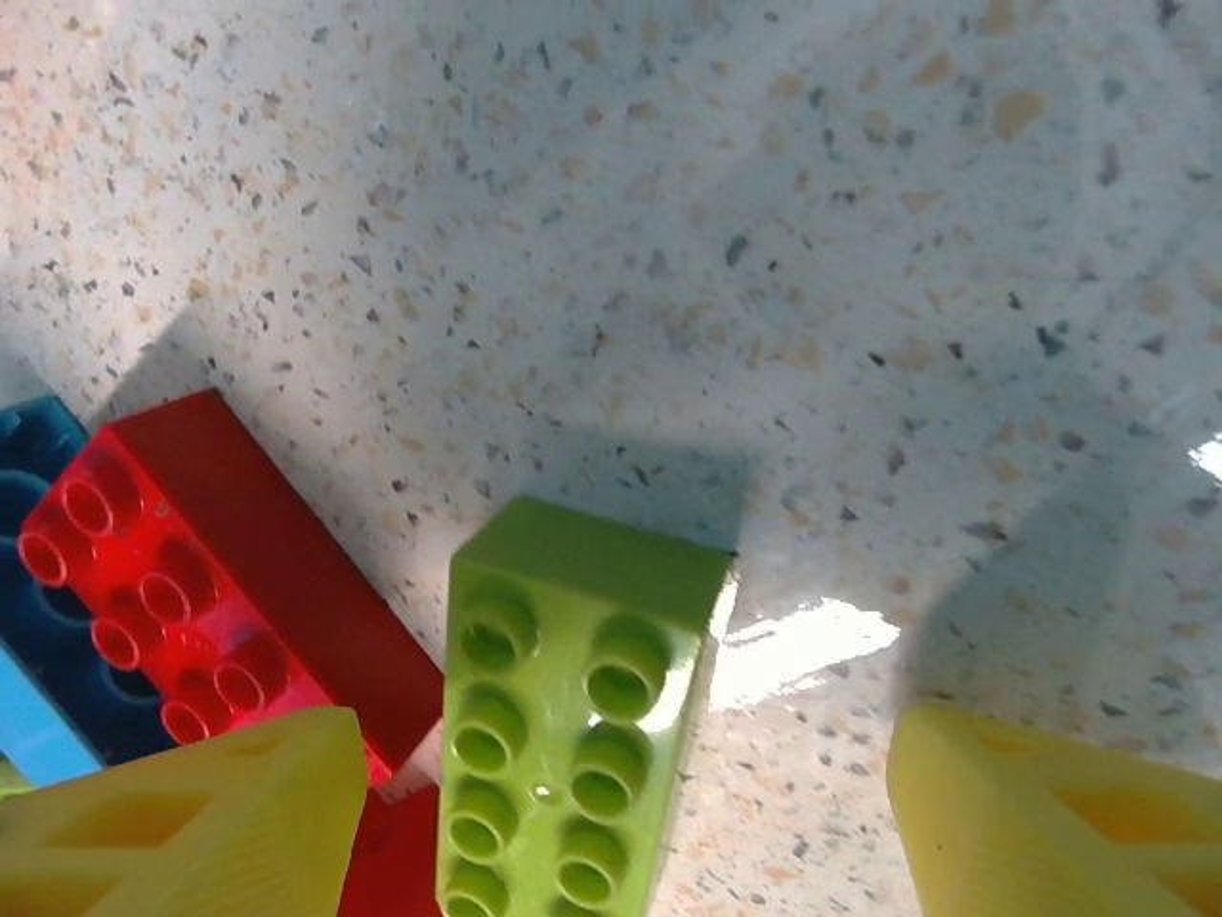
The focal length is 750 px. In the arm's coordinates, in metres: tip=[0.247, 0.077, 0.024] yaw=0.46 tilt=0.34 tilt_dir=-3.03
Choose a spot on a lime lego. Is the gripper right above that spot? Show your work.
Lime lego: at (575, 734)
Where the gripper would land: (625, 743)
Error right in the picture ≈ -0.006 m
Error up in the picture ≈ 0.001 m
Picture right, in the arm's axes = (cos(yaw), sin(yaw)) = (cos(0.46), sin(0.46)) = (0.896, 0.444)
Picture up, in the arm's axes = (-sin(yaw), cos(yaw)) = (-0.444, 0.896)
Move = error right × picture right + error up × picture up = -0.006 × (0.896, 0.444) + 0.001 × (-0.444, 0.896) = (-0.006, -0.002) m
Target = tip + move = (0.247, 0.077) + (-0.006, -0.002) = (0.241, 0.075) m
Distance to move = √((-0.006)² + (-0.002)²) = 0.006 m
Lined up (within 0.02 m)? 0.006 < 0.02, so yes
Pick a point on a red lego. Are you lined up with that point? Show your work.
Red lego: at (212, 575)
Where the gripper would land: (625, 743)
Error right in the picture ≈ -0.060 m
Error up in the picture ≈ 0.015 m
Picture right, in the arm's axes = (cos(yaw), sin(yaw)) = (cos(0.46), sin(0.46)) = (0.896, 0.444)
Picture up, in the arm's axes = (-sin(yaw), cos(yaw)) = (-0.444, 0.896)
Move = error right × picture right + error up × picture up = -0.060 × (0.896, 0.444) + 0.015 × (-0.444, 0.896) = (-0.060, -0.013) m
Target = tip + move = (0.247, 0.077) + (-0.060, -0.013) = (0.187, 0.064) m
Distance to move = √((-0.060)² + (-0.013)²) = 0.061 m
Lined up (within 0.02 m)? 0.061 ≥ 0.02, so no
